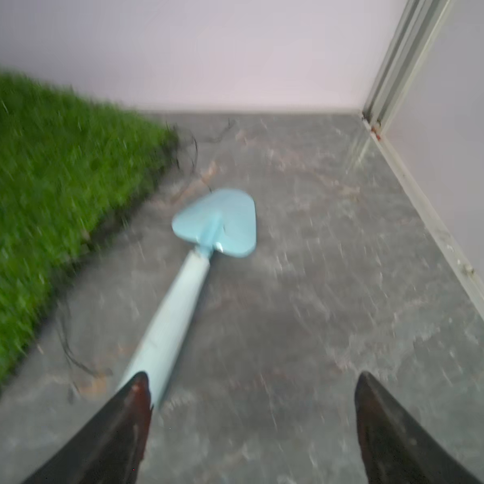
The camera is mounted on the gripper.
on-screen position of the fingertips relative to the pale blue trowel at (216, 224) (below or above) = below
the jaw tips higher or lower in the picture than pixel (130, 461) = higher
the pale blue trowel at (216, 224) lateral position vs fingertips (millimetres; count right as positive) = -28
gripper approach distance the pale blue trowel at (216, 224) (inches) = 5.9
